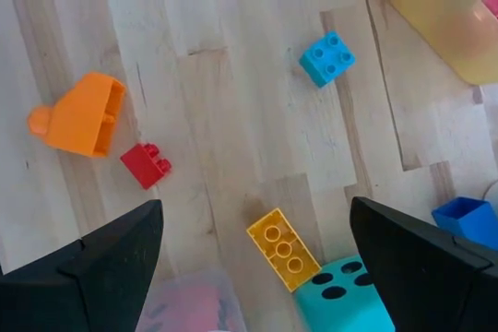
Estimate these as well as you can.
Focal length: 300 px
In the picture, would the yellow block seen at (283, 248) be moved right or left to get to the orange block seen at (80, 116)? left
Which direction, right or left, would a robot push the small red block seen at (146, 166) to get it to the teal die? right
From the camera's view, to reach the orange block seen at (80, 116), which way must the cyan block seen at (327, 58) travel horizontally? left
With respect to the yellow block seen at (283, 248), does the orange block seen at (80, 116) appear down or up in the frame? up
